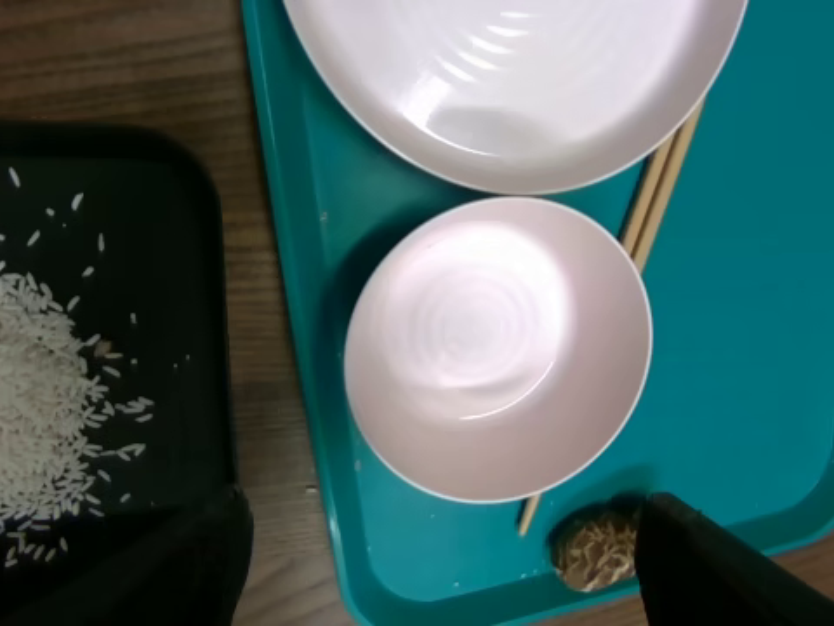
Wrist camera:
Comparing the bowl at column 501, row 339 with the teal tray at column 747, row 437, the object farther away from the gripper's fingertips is the teal tray.
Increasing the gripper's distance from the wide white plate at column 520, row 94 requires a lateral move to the left.
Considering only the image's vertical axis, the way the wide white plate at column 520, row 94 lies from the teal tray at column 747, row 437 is up.
